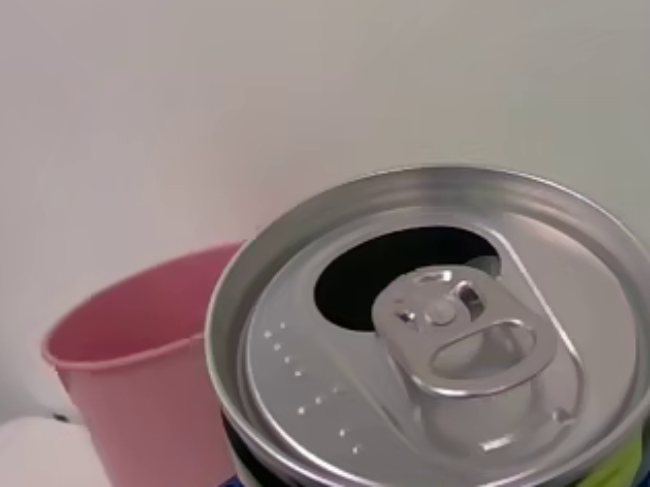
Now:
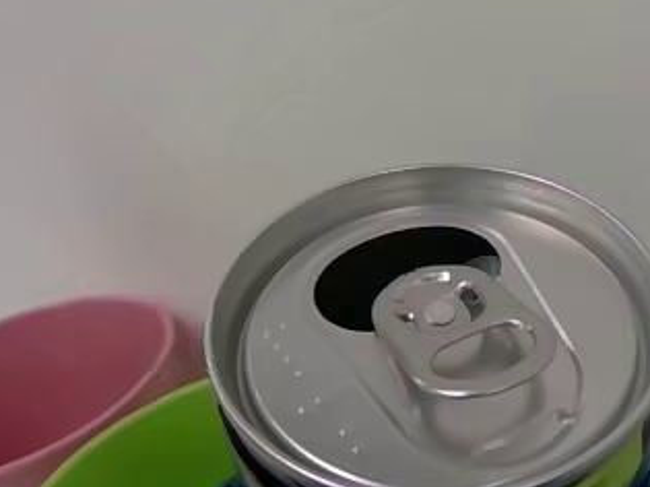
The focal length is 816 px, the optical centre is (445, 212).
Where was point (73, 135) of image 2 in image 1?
[217, 108]
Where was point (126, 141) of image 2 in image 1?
[268, 102]
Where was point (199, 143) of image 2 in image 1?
[335, 89]
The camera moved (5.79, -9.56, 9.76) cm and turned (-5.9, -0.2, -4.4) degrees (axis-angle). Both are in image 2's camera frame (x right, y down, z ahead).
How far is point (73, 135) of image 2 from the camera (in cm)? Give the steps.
In image 1: (217, 108)
Lens distortion: small
With the camera's turn undone = (217, 108) rotated by (5.9, 0.2, 4.4) degrees = (228, 4)
Parallax in x = 228 − 73 = 155 px
Pixels from centre = 228 − 445 = -217 px
Depth = (focal length × move right − pixels from centre × move ahead) ÷ parallax = (816 × 5.79 − (-217) × 9.76) ÷ 155 = (4724.64 − (-2117.92)) ÷ 155 = 6842.56 ÷ 155 = 44.1 cm
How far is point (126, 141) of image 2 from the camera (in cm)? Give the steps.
In image 1: (268, 102)
Lens distortion: small
With the camera's turn undone = (268, 102) rotated by (5.9, 0.2, 4.4) degrees = (280, 2)
Parallax in x = 280 − 126 = 154 px
Pixels from centre = 280 − 445 = -165 px
Depth = (focal length × move right − pixels from centre × move ahead) ÷ parallax = (816 × 5.79 − (-165) × 9.76) ÷ 154 = (4724.64 − (-1610.4)) ÷ 154 = 6335.04 ÷ 154 = 41.1 cm
